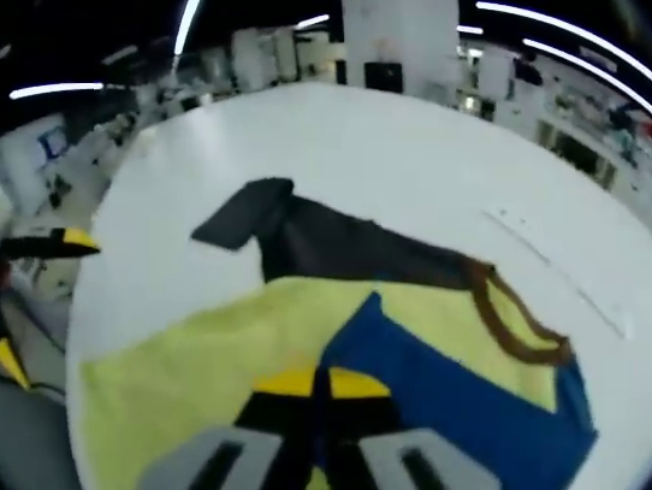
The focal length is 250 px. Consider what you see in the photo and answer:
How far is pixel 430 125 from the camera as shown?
0.573 meters

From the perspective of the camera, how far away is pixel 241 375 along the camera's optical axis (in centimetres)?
15.9

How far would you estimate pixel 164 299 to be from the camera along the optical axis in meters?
0.220

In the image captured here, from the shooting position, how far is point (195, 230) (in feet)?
0.990

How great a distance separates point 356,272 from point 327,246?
44mm

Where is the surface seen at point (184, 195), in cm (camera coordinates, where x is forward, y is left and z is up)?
(38.1, 24.2, 8.6)

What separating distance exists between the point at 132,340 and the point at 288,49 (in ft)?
19.217

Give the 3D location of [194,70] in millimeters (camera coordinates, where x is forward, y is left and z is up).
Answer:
(3785, 2668, 3650)

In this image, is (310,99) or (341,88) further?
(341,88)

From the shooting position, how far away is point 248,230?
0.284 metres

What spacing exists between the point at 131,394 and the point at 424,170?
471mm

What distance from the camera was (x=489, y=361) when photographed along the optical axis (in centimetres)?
14.7

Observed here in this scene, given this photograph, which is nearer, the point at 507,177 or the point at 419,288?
the point at 419,288

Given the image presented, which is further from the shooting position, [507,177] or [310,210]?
[507,177]

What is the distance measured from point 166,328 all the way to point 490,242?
1.176 feet

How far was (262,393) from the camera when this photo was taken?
0.079 meters

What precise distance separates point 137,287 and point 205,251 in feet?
0.320

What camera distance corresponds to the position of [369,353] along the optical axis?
0.162 meters

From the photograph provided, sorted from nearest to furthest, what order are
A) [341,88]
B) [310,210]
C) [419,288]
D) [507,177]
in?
[419,288], [310,210], [507,177], [341,88]

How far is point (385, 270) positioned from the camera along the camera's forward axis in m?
0.231

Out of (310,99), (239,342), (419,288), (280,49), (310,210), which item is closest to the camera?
(239,342)

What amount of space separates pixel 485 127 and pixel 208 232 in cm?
80.7

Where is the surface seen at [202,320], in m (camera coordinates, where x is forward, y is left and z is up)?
(0.198, 0.109, -0.067)
